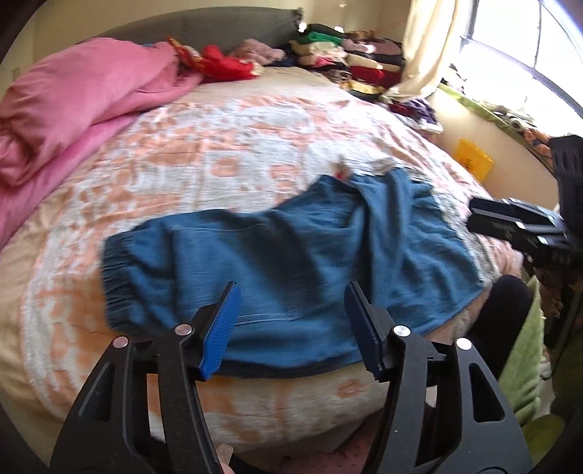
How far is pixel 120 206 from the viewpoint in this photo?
25.7cm

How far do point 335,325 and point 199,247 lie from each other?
0.463 ft

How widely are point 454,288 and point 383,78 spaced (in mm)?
1911

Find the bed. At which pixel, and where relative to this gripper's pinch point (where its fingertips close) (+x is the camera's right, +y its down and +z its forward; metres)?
[219,153], offset (-0.123, -0.171, 0.226)

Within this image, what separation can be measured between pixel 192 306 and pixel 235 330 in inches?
1.53

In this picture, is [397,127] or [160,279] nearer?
[160,279]

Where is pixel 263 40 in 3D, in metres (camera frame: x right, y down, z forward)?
(-0.234, -1.676, 1.407)

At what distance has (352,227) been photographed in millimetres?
234

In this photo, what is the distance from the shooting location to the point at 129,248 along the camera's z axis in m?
0.15

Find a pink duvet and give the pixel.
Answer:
[73, 106]

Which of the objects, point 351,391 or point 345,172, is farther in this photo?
point 345,172

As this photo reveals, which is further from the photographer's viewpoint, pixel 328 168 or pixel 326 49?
pixel 326 49

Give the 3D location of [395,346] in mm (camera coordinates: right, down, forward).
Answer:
(38, 41, 68)

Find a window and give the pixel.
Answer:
(510, 37)

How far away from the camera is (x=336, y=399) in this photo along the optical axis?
0.17 metres

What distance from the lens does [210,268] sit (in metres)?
0.18

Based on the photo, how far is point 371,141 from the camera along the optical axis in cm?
49.6

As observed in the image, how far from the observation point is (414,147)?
1.652 feet

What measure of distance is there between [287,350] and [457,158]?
1.82 metres

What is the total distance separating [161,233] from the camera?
17.7 centimetres
